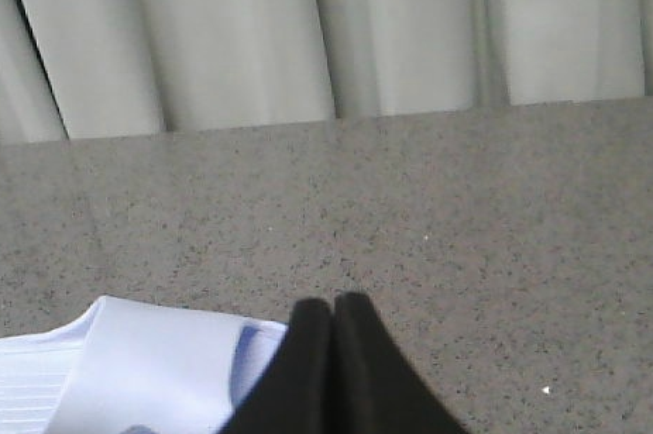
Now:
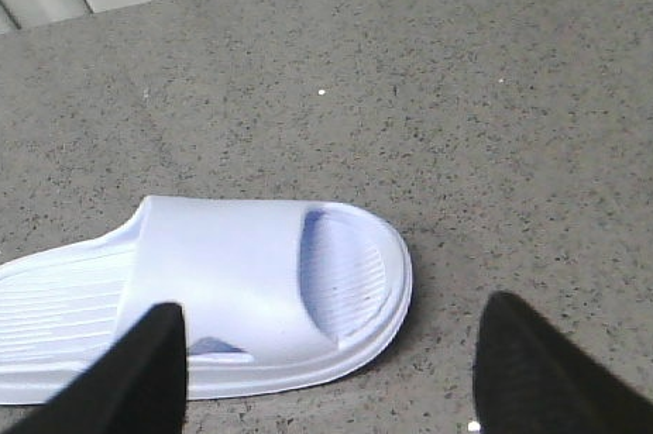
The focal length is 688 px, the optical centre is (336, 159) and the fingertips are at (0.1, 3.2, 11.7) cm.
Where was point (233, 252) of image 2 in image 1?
[174, 352]
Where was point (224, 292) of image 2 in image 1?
[161, 385]
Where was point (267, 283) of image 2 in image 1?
[200, 384]
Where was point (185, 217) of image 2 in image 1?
[134, 319]
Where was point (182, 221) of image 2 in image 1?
[130, 323]
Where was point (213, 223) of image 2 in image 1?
[159, 324]
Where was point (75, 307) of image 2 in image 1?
[14, 395]
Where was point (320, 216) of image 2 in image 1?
[256, 332]
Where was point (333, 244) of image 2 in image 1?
[264, 358]
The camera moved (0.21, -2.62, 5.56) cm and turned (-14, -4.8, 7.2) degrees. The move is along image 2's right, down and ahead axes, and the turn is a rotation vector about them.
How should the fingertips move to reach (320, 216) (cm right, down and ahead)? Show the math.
Same point in image 1: (256, 332)
Lens distortion: small
Without the rotation = (256, 332) rotated by (14, 4.8, -7.2) degrees = (327, 165)
Parallax in y = 165 - 216 = -51 px
Pixels from centre = 165 - 159 = 6 px
Depth = (focal length * move down - pixels from centre * move ahead) / parallax = (688 * (-2.62) - 6 * 5.56) / (-51) = (-1802.56 - 33.36) / (-51) = -1835.92 / (-51) = 36.0 cm
Right of the camera = (x - centre x) * depth / focal length = (320 - 336) * 36.0 / 688 = -0.8 cm
Down from the camera = (y - centre y) * depth / focal length = (216 - 159) * 36.0 / 688 = 3.0 cm
Offset = (right, down, depth) - fingertips = (-0.8, 3.0, 36.0) - (0.1, 3.2, 11.7) = (-0.9, -0.2, 24.3) cm
If I closed now, would that point be between the fingertips? no
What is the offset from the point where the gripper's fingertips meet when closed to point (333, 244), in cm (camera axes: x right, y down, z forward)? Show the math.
Same point in image 1: (264, 358)
Lens distortion: small
Without the rotation = (264, 358) rotated by (14, 4.8, -7.2) degrees = (338, 188)
Parallax in y = 188 - 244 = -56 px
Pixels from centre = 188 - 159 = 29 px
Depth = (focal length * move down - pixels from centre * move ahead) / parallax = (688 * (-2.62) - 29 * 5.56) / (-56) = (-1802.56 - 161.24) / (-56) = -1963.8 / (-56) = 35.1 cm
Right of the camera = (x - centre x) * depth / focal length = (333 - 336) * 35.1 / 688 = -0.2 cm
Down from the camera = (y - centre y) * depth / focal length = (244 - 159) * 35.1 / 688 = 4.3 cm
Offset = (right, down, depth) - fingertips = (-0.2, 4.3, 35.1) - (0.1, 3.2, 11.7) = (-0.3, 1.1, 23.4) cm
If I closed now, would that point be between the fingertips? no
